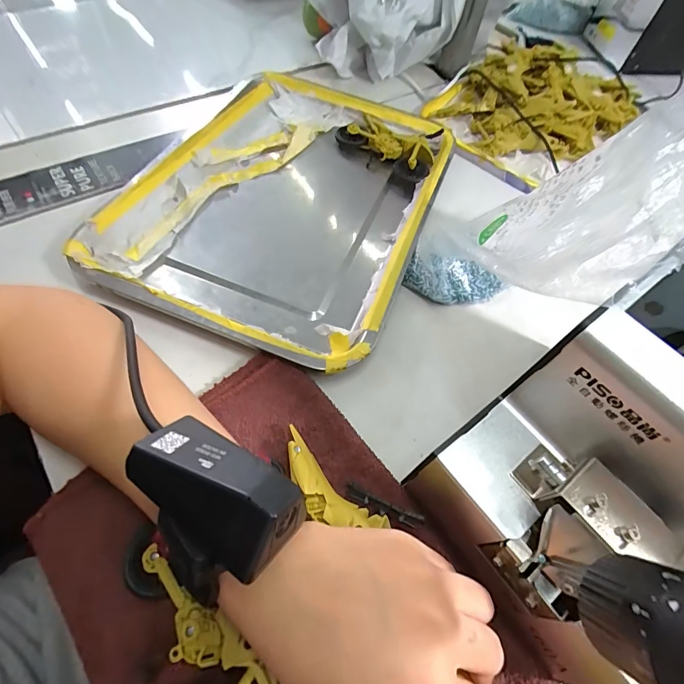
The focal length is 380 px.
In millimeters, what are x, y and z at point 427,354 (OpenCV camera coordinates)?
(71, 10, 318)

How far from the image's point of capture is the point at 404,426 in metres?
0.285

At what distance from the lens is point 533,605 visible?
0.173m

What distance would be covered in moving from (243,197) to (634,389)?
345 mm

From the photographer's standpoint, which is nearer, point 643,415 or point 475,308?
point 643,415

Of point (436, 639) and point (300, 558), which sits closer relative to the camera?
point (436, 639)

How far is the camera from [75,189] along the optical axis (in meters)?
0.358

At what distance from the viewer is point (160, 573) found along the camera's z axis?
203mm

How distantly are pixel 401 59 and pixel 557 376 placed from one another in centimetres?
49.1

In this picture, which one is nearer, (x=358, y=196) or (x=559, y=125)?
(x=358, y=196)

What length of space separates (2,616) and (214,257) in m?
0.337

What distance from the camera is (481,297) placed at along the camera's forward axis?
1.107 feet

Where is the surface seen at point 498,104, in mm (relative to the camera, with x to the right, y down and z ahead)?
(193, -293, 469)

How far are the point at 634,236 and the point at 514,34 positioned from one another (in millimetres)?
570

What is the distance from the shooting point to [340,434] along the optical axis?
0.259 meters

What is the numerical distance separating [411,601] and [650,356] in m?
0.136

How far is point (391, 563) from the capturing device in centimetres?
16.9

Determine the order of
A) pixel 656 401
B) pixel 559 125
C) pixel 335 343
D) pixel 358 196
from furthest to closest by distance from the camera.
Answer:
pixel 559 125, pixel 358 196, pixel 335 343, pixel 656 401

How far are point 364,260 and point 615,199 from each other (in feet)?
0.623

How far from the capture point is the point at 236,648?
0.184 metres

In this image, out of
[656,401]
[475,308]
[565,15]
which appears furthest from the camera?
[565,15]

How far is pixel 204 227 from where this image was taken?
35.3 cm

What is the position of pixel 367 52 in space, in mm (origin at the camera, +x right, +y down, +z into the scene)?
(34, -392, 514)
